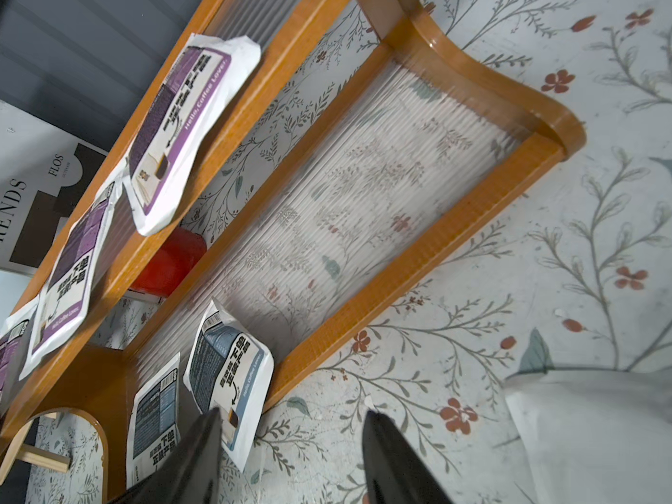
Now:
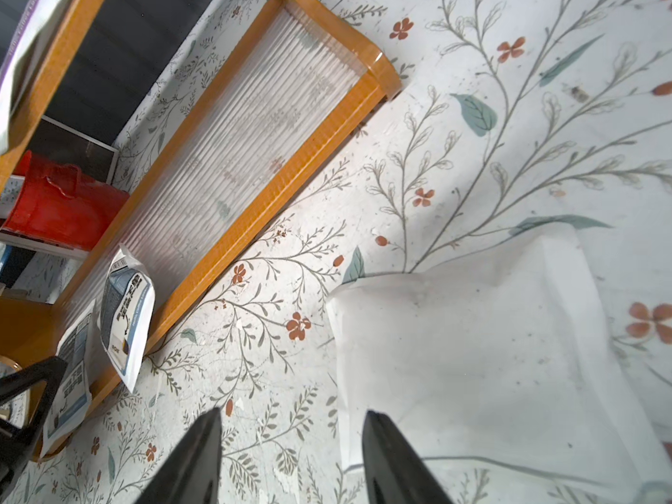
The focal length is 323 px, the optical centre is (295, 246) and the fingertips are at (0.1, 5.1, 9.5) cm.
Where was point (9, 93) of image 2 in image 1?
[188, 170]
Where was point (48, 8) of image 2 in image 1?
[238, 80]
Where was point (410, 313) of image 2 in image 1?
[663, 433]
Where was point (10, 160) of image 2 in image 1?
[162, 235]
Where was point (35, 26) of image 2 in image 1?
[222, 99]
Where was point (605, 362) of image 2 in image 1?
out of view
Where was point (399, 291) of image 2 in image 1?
[631, 398]
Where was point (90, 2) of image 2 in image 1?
[283, 73]
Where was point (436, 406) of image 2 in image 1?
out of view
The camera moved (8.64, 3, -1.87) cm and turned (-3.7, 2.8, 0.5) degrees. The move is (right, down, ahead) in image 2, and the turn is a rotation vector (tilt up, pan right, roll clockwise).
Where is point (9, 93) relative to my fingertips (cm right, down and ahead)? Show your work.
In image 1: (188, 170)
Lens distortion: small
Corrected for the turn = (188, 170) rotated by (3.7, -2.8, -0.5) degrees = (167, 147)
Shift in x = 167 - 9 = 158 px
Pixels from centre = 167 - 295 = -128 px
Depth = (focal length × move right - pixels from centre × move ahead) / shift = (323 × 8.64 - (-128) × (-1.87)) / 158 = (2790.72 - 239.36) / 158 = 2551.36 / 158 = 16.1 cm
Right of the camera ≈ -14.3 cm
Down from the camera ≈ -7.1 cm
From the fingertips = (right, down, depth) - fingertips = (-14.3, -7.1, 16.1) - (0.1, 5.1, 9.5) = (-14.4, -12.2, 6.6) cm
Between the fingers? no
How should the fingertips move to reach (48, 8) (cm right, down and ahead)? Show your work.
In image 1: (238, 80)
Lens distortion: small
Corrected for the turn = (238, 80) rotated by (3.7, -2.8, -0.5) degrees = (218, 51)
Shift in x = 218 - 48 = 170 px
Pixels from centre = 218 - 295 = -77 px
Depth = (focal length × move right - pixels from centre × move ahead) / shift = (323 × 8.64 - (-77) × (-1.87)) / 170 = (2790.72 - 143.99) / 170 = 2646.73 / 170 = 15.6 cm
Right of the camera ≈ -12.0 cm
Down from the camera ≈ -10.7 cm
From the fingertips = (right, down, depth) - fingertips = (-12.0, -10.7, 15.6) - (0.1, 5.1, 9.5) = (-12.1, -15.8, 6.1) cm
Between the fingers? no
